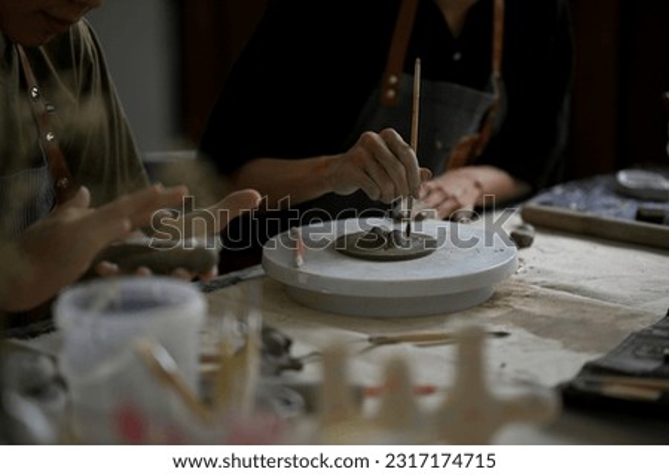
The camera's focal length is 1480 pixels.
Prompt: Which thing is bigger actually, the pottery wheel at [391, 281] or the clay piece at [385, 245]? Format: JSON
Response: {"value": "pottery wheel"}

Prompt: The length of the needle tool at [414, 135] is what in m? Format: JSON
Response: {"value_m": 0.18}

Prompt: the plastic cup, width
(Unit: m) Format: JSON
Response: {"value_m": 0.11}

